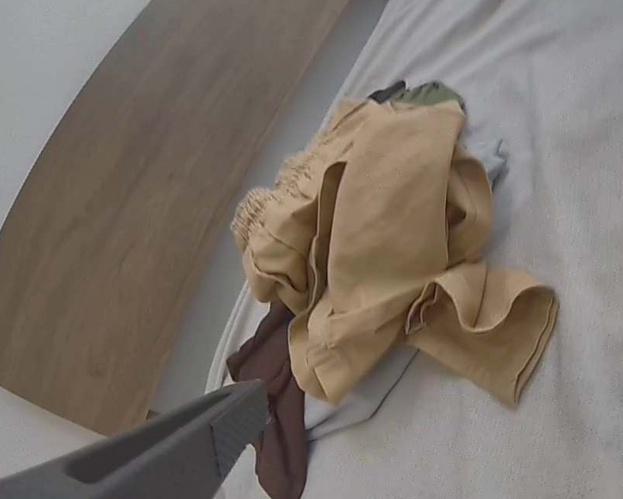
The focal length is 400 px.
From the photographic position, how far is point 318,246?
29.8 centimetres

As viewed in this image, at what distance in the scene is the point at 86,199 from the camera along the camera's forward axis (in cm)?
78.4

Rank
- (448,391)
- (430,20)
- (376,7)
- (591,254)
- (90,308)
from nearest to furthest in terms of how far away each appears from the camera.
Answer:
(591,254) < (448,391) < (430,20) < (90,308) < (376,7)

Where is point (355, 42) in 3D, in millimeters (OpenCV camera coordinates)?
(94, -556, 1003)

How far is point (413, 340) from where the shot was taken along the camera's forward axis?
0.911 feet

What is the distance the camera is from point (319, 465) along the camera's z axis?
1.190 ft

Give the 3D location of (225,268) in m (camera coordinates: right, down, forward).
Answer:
(-0.180, 0.040, 0.874)

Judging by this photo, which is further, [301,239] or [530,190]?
[301,239]

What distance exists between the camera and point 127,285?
0.800 meters

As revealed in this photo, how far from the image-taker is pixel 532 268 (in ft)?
0.736

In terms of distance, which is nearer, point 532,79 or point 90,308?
point 532,79

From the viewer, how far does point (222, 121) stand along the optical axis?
2.820 ft

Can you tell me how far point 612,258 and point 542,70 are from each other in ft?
0.626

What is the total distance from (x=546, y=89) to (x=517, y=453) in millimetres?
264

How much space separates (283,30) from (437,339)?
0.877 metres

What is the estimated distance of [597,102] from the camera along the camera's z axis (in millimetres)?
209

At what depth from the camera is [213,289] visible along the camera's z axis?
2.846 feet

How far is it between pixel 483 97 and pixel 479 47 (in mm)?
95

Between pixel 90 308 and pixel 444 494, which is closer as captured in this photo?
pixel 444 494

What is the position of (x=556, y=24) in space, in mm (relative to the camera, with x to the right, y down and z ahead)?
(210, -202, 276)

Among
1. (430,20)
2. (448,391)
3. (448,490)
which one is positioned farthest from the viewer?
(430,20)

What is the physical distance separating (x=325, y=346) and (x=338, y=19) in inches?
36.39

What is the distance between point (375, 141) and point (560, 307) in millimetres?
159
